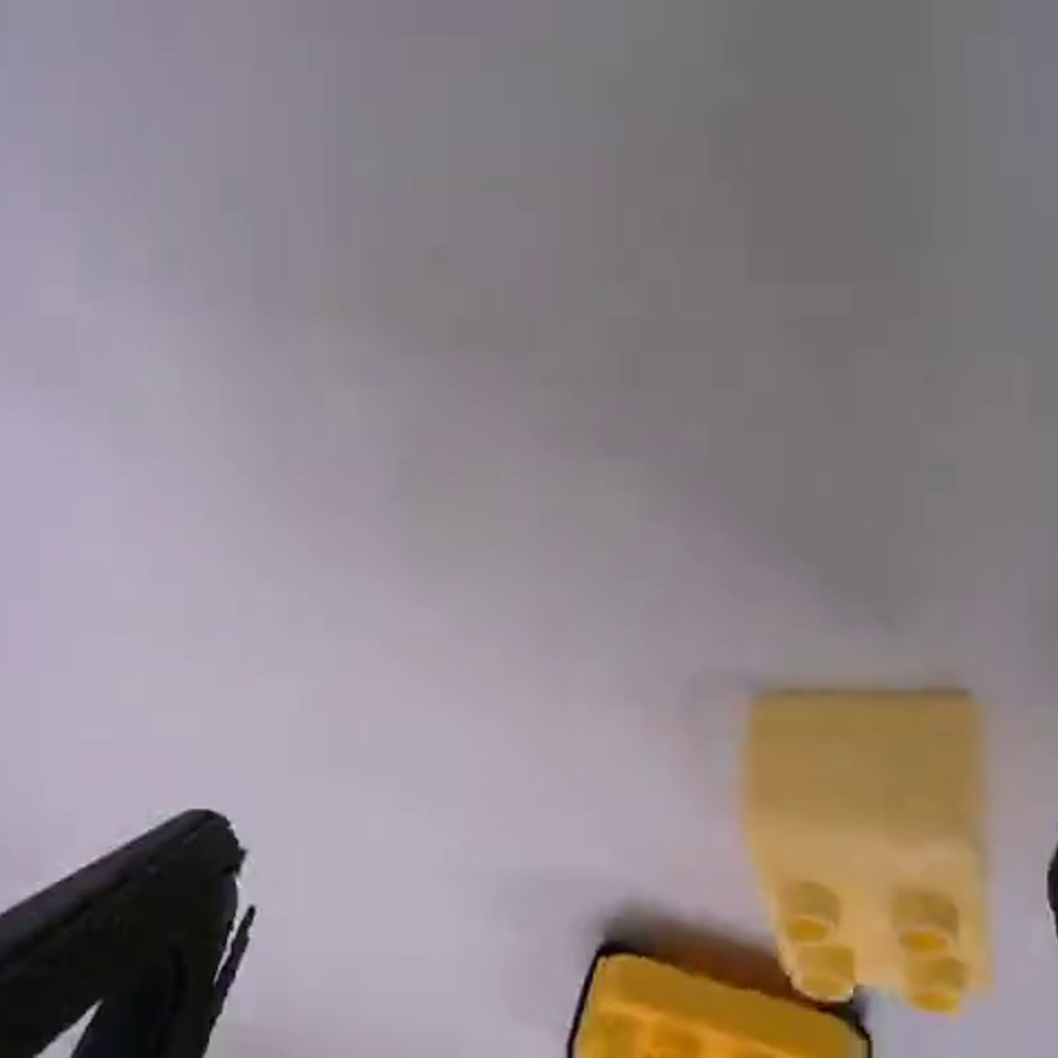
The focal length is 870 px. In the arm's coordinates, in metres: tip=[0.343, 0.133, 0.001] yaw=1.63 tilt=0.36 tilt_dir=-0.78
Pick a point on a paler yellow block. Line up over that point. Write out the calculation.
Paler yellow block: pixel (865, 781)
Going straight down, the gripper lands at: (726, 604)
Offset right in the picture ≈ 0.023 m
Offset up in the picture ≈ -0.015 m
Picture right, in the arm's axes = (cos(yaw), sin(yaw)) = (cos(1.63), sin(1.63)) = (-0.059, 0.998)
Picture up, in the arm's axes = (-sin(yaw), cos(yaw)) = (-0.998, -0.059)
Move = offset right × picture right + offset up × picture up = 0.023 × (-0.059, 0.998) + (-0.015) × (-0.998, -0.059) = (0.014, 0.024) m
Target = tip + move = (0.343, 0.133) + (0.014, 0.024) = (0.357, 0.157) m
Distance to move = √(0.014² + 0.024²) = 0.028 m
Lined up to begin with (within 0.02 m)? 0.028 ≥ 0.02, so no
